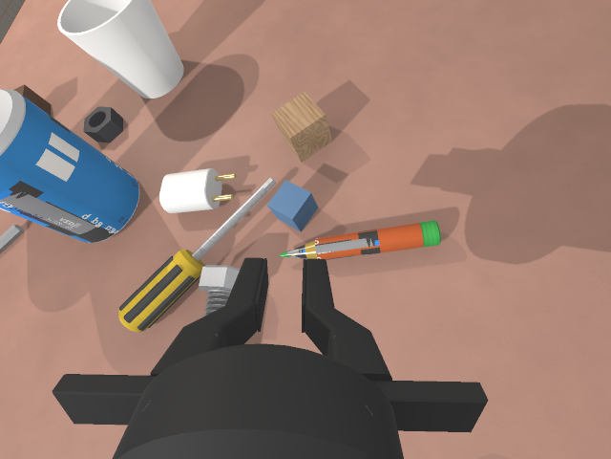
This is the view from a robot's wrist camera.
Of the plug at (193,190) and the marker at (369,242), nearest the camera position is the marker.
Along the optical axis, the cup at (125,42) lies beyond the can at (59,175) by 59 millimetres.
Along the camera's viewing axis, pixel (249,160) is 277 millimetres out.
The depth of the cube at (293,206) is 221 millimetres.
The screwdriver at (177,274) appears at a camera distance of 224 millimetres.
